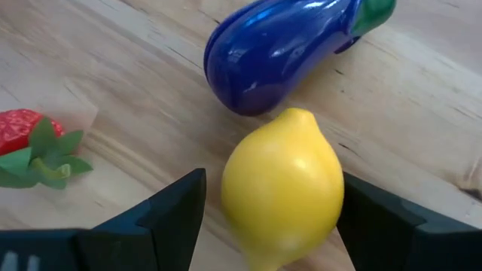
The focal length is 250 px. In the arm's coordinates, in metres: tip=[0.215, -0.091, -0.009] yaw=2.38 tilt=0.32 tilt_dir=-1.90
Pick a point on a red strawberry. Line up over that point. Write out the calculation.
Red strawberry: at (25, 134)
Spot straight below the gripper: (268, 178)
Error right in the image ≈ -0.097 m
Error up in the image ≈ 0.019 m
Image right, in the arm's axes = (cos(yaw), sin(yaw)) = (cos(2.38), sin(2.38)) = (-0.724, 0.690)
Image up, in the arm's axes = (-sin(yaw), cos(yaw)) = (-0.690, -0.724)
Move = error right × image right + error up × image up = -0.097 × (-0.724, 0.690) + 0.019 × (-0.690, -0.724) = (0.057, -0.081) m
Target = tip + move = (0.215, -0.091) + (0.057, -0.081) = (0.272, -0.172) m
Distance to move = √(0.057² + (-0.081)²) = 0.099 m
Already lined up (within 0.02 m)? 0.099 ≥ 0.02, so no
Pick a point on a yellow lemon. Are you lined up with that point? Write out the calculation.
Yellow lemon: at (282, 187)
Spot straight below the gripper: (268, 178)
Error right in the image ≈ 0.006 m
Error up in the image ≈ 0.004 m
Image right, in the arm's axes = (cos(yaw), sin(yaw)) = (cos(2.38), sin(2.38)) = (-0.724, 0.690)
Image up, in the arm's axes = (-sin(yaw), cos(yaw)) = (-0.690, -0.724)
Move = error right × image right + error up × image up = 0.006 × (-0.724, 0.690) + 0.004 × (-0.690, -0.724) = (-0.007, 0.001) m
Target = tip + move = (0.215, -0.091) + (-0.007, 0.001) = (0.208, -0.090) m
Distance to move = √((-0.007)² + 0.001²) = 0.007 m
Lined up (within 0.02 m)? 0.007 < 0.02, so yes
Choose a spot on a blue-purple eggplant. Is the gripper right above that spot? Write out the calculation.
Blue-purple eggplant: at (282, 49)
Spot straight below the gripper: (268, 178)
Error right in the image ≈ 0.005 m
Error up in the image ≈ 0.049 m
Image right, in the arm's axes = (cos(yaw), sin(yaw)) = (cos(2.38), sin(2.38)) = (-0.724, 0.690)
Image up, in the arm's axes = (-sin(yaw), cos(yaw)) = (-0.690, -0.724)
Move = error right × image right + error up × image up = 0.005 × (-0.724, 0.690) + 0.049 × (-0.690, -0.724) = (-0.037, -0.032) m
Target = tip + move = (0.215, -0.091) + (-0.037, -0.032) = (0.178, -0.123) m
Distance to move = √((-0.037)² + (-0.032)²) = 0.049 m
Lined up (within 0.02 m)? 0.049 ≥ 0.02, so no
